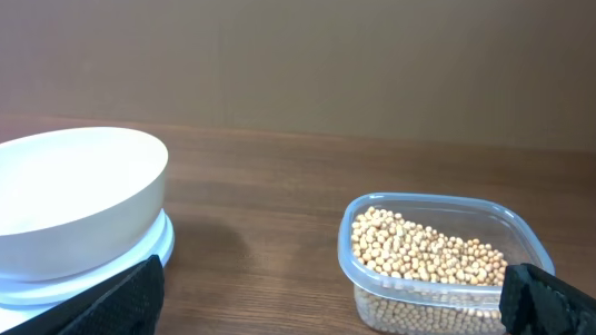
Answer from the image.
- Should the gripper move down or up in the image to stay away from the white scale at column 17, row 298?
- Up
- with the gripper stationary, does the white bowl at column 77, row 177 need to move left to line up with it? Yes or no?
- No
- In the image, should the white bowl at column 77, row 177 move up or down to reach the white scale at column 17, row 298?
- Down
